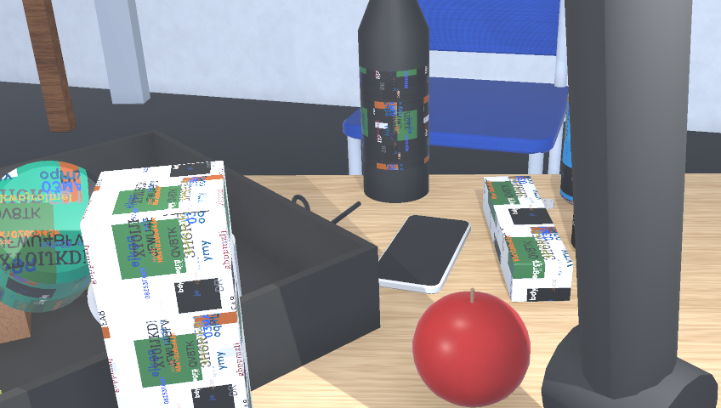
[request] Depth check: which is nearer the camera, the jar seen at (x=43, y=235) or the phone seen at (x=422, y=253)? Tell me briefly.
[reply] Should be the jar.
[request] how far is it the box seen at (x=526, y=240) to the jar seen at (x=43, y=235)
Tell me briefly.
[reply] Somewhere around 39.5cm.
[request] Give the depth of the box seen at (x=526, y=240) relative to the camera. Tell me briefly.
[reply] Estimated at 66.5cm.
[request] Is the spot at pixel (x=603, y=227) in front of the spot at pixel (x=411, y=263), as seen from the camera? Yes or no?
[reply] Yes
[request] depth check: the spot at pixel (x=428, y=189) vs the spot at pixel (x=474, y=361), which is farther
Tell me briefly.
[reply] That's the spot at pixel (x=428, y=189).
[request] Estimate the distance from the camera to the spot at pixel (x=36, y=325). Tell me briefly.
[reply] Approximately 63.2cm.
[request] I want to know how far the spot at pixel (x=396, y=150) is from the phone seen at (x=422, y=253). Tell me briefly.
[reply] 14.8cm or so.
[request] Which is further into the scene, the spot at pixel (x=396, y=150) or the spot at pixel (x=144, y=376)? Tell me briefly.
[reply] The spot at pixel (x=396, y=150) is the farther one.
